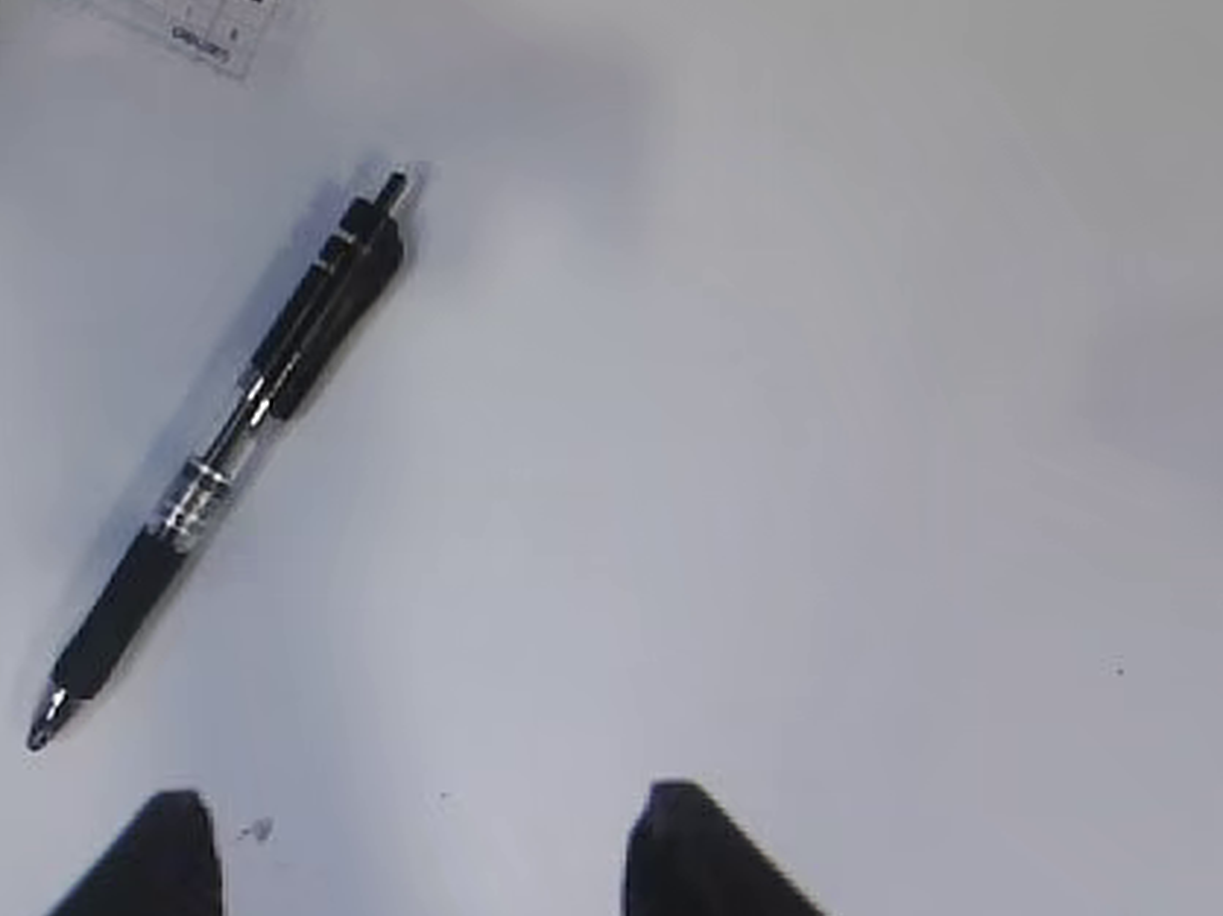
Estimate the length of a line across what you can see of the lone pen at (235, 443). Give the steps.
True size ≈ 14.8 cm
Edges: (32, 748), (412, 179)
Size in the image = √((412 − 32)² + (748 − 179)²) = 684 px
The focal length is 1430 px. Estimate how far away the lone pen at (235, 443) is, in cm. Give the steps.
Depth = focal length × true size ÷ size in the image = 1430 × 14.8 ÷ 684 = 30.9 cm
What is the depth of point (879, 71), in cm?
31.0
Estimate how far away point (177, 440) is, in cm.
31.5
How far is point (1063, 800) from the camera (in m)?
0.325
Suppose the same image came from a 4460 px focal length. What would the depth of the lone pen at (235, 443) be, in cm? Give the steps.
Depth = focal length × true size ÷ size in the image = 4460 × 14.8 ÷ 684 = 96.5 cm
